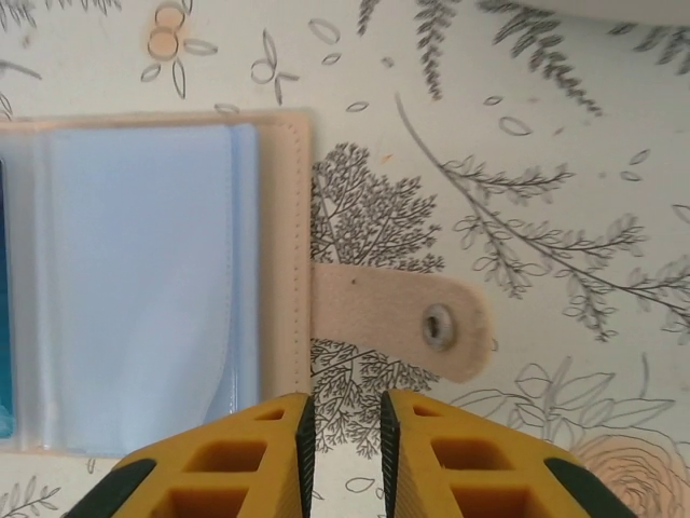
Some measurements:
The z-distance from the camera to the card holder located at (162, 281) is 12 centimeters.
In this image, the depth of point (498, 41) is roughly 12 centimeters.
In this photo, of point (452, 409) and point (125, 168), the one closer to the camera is point (452, 409).
